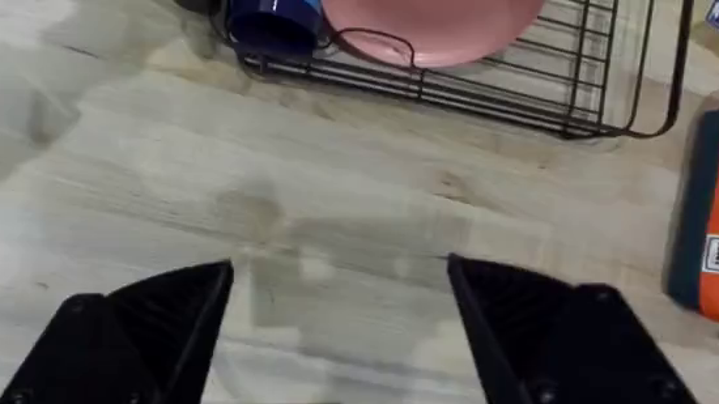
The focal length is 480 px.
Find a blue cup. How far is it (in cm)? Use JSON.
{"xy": [273, 25], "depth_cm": 40.7}
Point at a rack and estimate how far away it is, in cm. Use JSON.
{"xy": [551, 85], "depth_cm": 48.5}
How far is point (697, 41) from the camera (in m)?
0.503
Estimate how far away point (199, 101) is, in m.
0.442
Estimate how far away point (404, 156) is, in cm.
46.4
